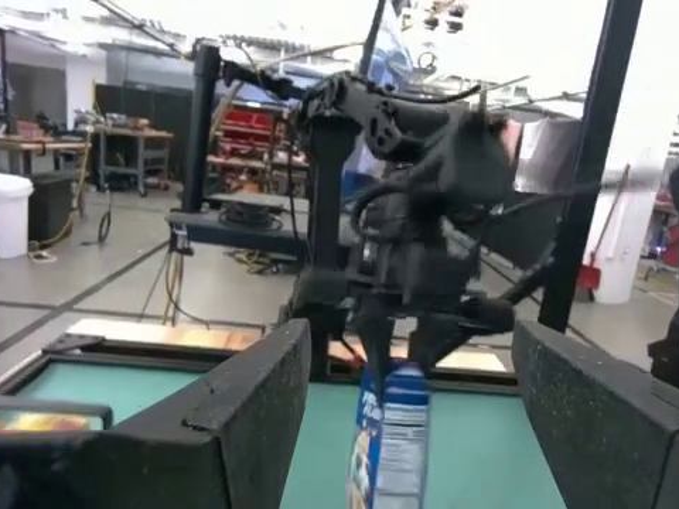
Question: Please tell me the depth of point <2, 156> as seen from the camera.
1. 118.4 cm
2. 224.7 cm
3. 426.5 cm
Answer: 3. 426.5 cm

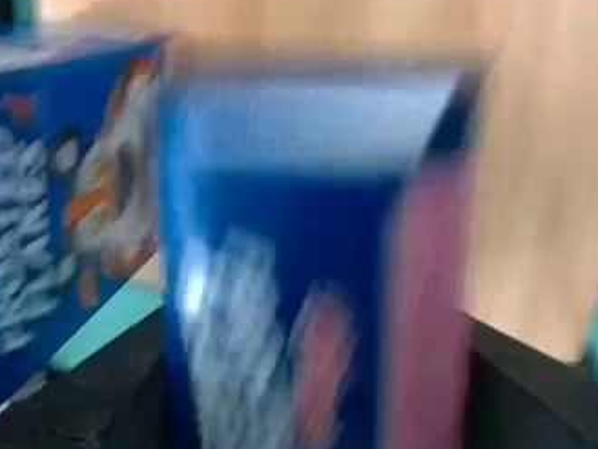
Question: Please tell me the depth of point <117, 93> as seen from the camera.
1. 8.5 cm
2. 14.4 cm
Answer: 2. 14.4 cm

